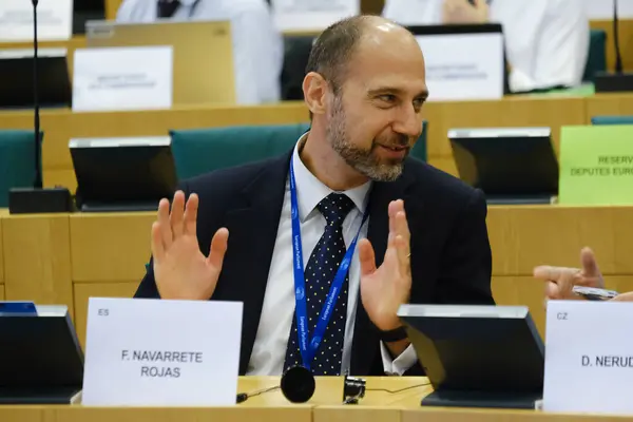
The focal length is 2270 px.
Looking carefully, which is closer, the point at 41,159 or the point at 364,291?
the point at 364,291

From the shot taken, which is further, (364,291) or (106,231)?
(106,231)

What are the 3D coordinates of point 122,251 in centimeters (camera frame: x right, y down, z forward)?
(-57, 12, 668)

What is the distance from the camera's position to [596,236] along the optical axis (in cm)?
631

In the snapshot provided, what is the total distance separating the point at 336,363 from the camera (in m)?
4.44

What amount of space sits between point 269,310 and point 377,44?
0.58m

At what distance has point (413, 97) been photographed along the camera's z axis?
4.55 metres

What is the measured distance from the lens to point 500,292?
646cm

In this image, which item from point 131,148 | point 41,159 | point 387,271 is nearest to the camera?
point 387,271

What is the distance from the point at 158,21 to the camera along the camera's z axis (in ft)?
30.2

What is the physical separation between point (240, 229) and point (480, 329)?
138 centimetres

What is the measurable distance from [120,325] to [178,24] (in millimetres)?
5707

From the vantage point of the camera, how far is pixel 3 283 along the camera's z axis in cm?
660

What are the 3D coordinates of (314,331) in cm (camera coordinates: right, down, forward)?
(0, 24, 442)

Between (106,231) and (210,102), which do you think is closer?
(106,231)

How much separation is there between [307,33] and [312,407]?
8021 millimetres

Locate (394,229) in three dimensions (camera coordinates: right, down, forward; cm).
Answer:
(14, 3, 416)

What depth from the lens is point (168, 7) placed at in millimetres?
10888

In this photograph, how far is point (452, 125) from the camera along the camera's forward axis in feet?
26.8

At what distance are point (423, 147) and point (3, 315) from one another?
3.59 metres

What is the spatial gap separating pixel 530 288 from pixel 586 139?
0.45 m

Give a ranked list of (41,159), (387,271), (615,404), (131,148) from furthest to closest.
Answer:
(41,159), (131,148), (387,271), (615,404)

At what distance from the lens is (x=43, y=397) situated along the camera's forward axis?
3647 mm
